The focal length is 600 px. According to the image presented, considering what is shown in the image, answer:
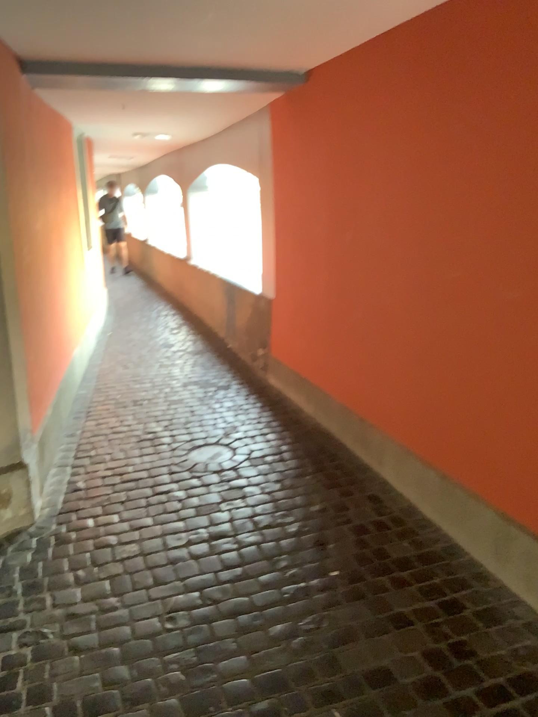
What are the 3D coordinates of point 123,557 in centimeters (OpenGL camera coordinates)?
(-59, -81, -241)

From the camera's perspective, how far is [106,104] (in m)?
4.03

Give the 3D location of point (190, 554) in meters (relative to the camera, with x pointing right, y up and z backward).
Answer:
(-0.32, -0.80, -2.43)

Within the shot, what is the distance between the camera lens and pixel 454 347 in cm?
243

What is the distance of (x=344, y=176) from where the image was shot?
315 cm

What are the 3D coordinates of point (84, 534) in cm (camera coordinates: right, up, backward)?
(-79, -76, -256)

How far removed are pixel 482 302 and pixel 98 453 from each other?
7.17 ft

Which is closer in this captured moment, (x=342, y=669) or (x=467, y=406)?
(x=342, y=669)

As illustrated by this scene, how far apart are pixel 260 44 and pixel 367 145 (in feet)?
2.23

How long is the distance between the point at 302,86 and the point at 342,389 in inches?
70.8

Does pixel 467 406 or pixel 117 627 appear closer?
pixel 117 627

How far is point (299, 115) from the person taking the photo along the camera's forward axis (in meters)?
3.66

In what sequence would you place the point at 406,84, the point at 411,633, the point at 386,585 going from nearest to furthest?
the point at 411,633, the point at 386,585, the point at 406,84

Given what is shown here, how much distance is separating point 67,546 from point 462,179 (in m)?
2.15

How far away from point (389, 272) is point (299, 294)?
119 cm

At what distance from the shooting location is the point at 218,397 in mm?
4184

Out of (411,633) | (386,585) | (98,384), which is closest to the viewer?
(411,633)

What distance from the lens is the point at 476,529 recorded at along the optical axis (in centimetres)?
236

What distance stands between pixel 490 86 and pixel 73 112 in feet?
10.7

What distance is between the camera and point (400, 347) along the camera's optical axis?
2.83m

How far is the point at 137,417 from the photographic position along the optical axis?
3842 millimetres

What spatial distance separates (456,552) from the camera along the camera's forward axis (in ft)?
7.96

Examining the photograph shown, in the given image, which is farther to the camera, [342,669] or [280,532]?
[280,532]
